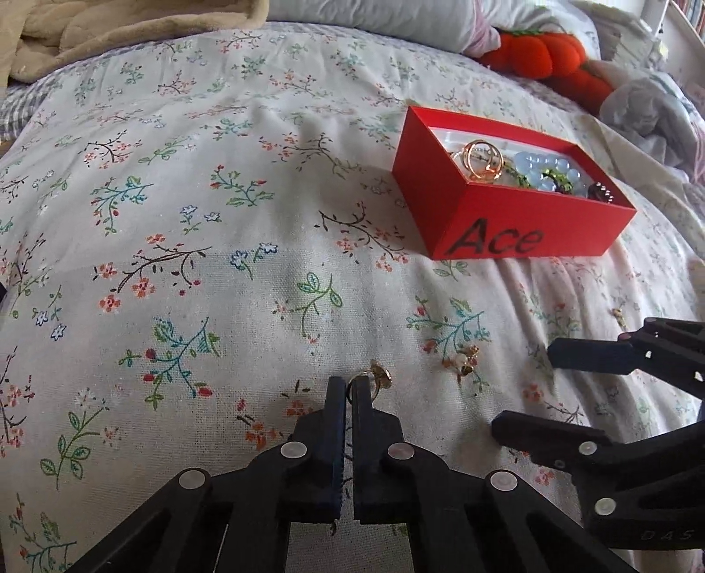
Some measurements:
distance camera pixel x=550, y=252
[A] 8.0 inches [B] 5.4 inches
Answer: [A] 8.0 inches
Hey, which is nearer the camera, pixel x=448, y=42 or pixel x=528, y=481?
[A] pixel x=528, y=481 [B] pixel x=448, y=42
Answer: [A] pixel x=528, y=481
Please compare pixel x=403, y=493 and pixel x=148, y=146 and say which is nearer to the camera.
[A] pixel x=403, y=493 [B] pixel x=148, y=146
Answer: [A] pixel x=403, y=493
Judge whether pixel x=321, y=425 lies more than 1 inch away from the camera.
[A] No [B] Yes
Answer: [B] Yes
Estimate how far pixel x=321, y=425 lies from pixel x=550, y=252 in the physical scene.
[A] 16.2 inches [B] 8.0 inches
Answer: [B] 8.0 inches
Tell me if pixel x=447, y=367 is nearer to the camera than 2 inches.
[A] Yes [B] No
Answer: [B] No
